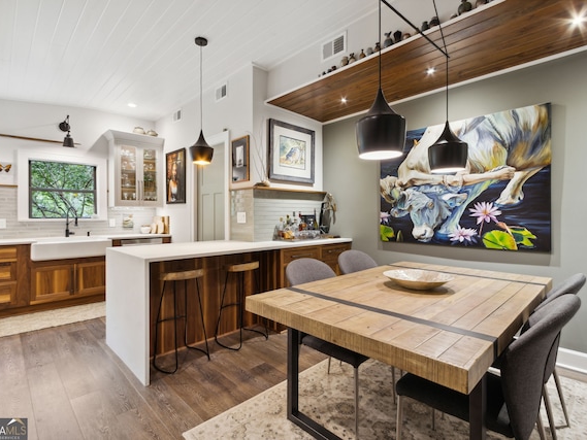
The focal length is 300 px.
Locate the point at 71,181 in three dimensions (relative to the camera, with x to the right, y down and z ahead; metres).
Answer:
(-3.50, -0.60, 4.77)

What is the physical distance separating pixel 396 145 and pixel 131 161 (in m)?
4.66

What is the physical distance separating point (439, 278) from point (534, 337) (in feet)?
2.84

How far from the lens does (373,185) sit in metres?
3.73

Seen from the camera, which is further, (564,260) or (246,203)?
(246,203)

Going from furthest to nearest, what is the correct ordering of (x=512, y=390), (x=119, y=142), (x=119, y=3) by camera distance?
(x=119, y=142)
(x=119, y=3)
(x=512, y=390)

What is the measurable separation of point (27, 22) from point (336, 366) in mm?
3999

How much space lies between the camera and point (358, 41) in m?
2.83

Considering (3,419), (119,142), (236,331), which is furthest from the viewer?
(119,142)

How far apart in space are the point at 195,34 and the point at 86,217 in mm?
3487

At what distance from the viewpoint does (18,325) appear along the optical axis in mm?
3436

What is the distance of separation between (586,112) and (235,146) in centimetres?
330

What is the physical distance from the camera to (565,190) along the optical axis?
98.2 inches

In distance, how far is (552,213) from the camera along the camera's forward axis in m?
2.56

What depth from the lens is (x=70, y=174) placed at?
4770 mm

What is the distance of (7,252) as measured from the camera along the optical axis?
144 inches

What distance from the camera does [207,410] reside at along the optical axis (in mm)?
1948

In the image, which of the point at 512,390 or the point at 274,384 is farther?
the point at 274,384

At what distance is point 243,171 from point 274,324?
1781 mm

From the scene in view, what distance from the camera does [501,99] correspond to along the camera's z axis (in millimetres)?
2805

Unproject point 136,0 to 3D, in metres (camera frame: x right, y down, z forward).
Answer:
(-1.26, -1.76, 2.43)

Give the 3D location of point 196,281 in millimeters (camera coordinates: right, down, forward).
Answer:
(-937, 598, 2928)

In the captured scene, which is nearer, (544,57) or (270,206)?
(544,57)
